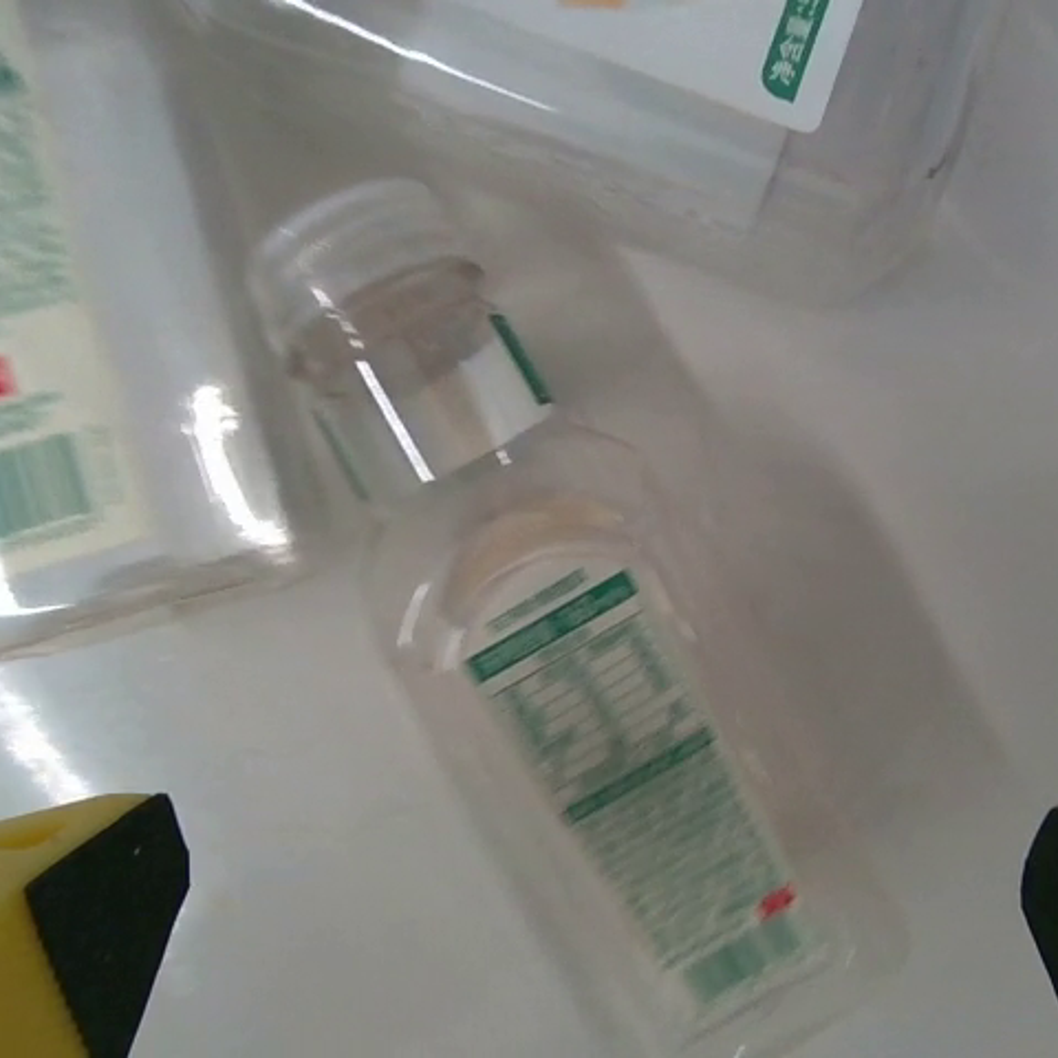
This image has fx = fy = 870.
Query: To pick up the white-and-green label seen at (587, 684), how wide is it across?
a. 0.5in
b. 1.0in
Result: b
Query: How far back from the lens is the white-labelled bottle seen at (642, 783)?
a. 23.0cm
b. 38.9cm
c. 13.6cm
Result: c
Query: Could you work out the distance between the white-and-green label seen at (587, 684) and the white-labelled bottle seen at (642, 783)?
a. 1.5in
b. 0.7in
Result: b
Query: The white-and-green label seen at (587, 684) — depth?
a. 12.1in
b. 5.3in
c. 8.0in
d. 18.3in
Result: b
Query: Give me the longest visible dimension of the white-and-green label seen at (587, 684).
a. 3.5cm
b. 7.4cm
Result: b
